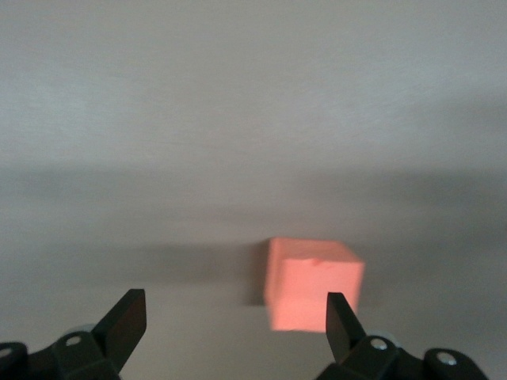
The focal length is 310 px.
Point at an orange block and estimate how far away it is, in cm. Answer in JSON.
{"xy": [306, 269], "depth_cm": 22.6}
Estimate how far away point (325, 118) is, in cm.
26.9
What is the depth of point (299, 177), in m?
0.28
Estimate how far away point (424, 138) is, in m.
0.28
